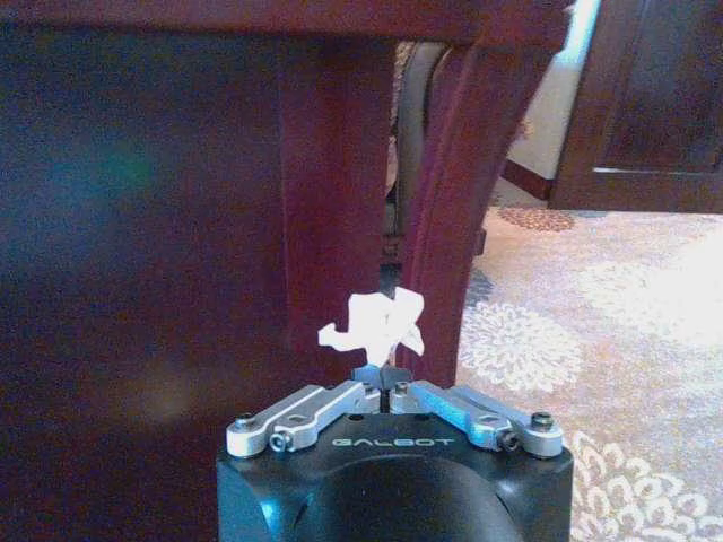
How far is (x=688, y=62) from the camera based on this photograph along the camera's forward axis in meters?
1.581

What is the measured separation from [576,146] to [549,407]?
123.5 cm

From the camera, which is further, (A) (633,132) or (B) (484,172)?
(A) (633,132)

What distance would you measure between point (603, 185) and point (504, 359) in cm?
118.1

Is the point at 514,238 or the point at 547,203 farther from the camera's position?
the point at 547,203

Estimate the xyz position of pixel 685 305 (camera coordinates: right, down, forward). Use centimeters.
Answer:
(92.3, 8.9, 123.3)

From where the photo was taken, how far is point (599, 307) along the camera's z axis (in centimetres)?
120.7

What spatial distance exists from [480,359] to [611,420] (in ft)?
0.909

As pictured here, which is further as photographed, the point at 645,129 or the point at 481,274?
the point at 645,129

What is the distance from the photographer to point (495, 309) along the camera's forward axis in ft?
3.859

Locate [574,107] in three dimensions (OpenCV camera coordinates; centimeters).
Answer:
(83.2, -63.7, 168.1)

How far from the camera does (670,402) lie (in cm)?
91.2

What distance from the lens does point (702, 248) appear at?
155.7 cm

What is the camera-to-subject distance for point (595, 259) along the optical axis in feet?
4.777

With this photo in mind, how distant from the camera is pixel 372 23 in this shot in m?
0.280

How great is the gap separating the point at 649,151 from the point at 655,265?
58.1 centimetres

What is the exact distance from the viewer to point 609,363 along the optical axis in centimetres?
100.8
